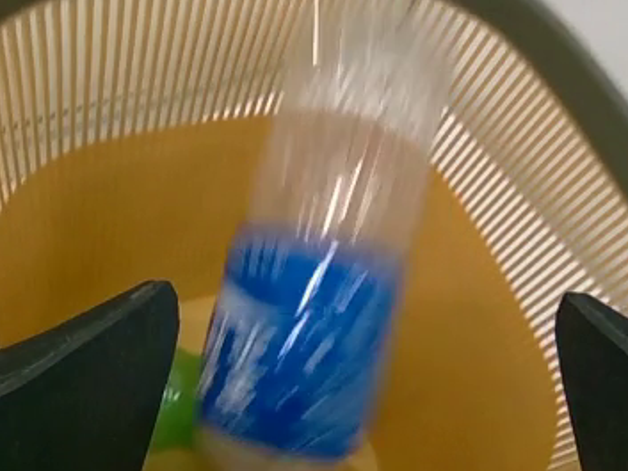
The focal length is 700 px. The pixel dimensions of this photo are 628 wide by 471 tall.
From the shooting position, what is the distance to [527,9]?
0.978ft

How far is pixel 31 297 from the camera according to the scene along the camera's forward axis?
1.058 ft

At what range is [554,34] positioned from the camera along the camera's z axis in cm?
29.4

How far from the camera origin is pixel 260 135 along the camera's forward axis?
1.204ft

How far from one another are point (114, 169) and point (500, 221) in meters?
0.186

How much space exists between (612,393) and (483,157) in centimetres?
24.9

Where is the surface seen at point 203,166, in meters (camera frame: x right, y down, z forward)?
(-0.056, -0.036, 0.366)

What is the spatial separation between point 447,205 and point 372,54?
3.67 inches

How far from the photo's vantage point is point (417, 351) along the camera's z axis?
41.8 cm

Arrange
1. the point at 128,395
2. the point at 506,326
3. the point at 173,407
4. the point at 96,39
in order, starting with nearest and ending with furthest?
1. the point at 128,395
2. the point at 96,39
3. the point at 506,326
4. the point at 173,407

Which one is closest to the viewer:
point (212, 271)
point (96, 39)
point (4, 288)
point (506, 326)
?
point (96, 39)

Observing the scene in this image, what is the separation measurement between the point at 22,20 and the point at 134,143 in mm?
98

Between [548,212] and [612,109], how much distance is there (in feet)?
0.189

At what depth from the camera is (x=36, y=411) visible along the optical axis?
0.320 ft

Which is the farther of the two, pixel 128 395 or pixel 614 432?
pixel 128 395

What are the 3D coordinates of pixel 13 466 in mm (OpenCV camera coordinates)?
(-38, 29, 93)

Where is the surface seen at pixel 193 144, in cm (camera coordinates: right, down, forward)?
(-5.8, -4.4, 34.8)

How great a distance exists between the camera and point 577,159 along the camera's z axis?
11.77 inches

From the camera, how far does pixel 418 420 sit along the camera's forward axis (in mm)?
423

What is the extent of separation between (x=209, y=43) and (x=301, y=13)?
0.042 m

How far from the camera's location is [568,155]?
0.992 feet

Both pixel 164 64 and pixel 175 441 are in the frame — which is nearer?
pixel 164 64

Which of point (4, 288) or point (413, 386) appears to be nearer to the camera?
point (4, 288)
